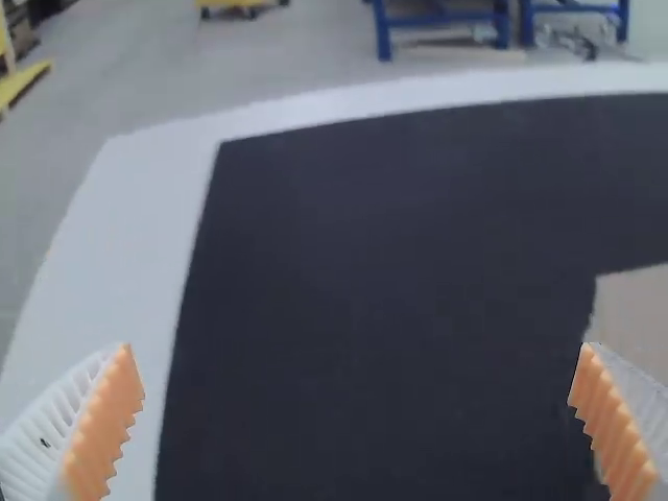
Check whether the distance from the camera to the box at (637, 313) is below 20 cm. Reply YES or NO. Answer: NO
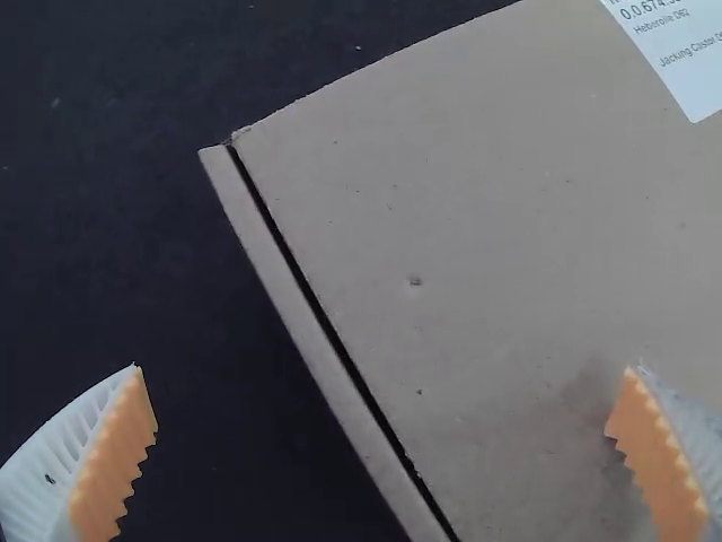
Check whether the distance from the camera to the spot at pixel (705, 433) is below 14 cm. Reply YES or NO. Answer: YES
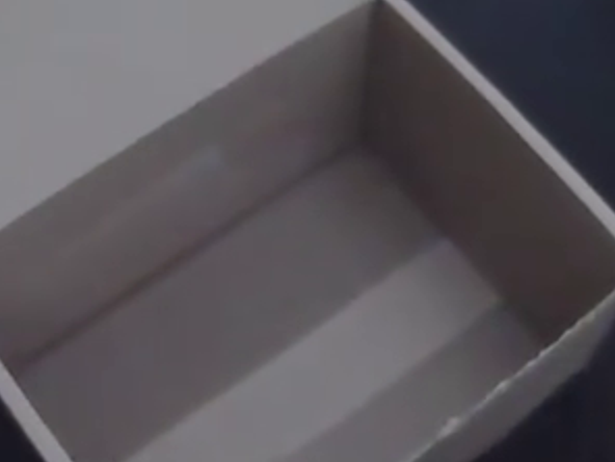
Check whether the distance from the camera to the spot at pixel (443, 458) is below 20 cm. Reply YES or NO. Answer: NO
